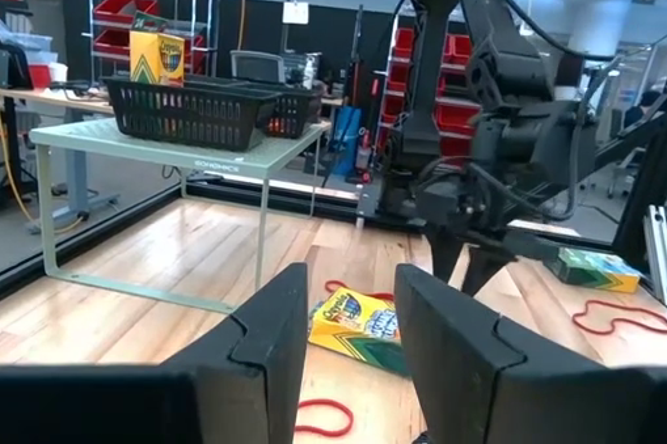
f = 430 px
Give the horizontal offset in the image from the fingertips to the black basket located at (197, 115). left: 0.121 metres
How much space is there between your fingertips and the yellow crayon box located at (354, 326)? 0.282 metres
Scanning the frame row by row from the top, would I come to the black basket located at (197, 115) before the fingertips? yes
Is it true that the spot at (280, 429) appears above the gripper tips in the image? no
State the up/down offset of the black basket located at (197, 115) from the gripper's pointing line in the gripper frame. up: 0.005 metres
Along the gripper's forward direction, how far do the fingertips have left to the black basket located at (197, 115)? 0.303 metres
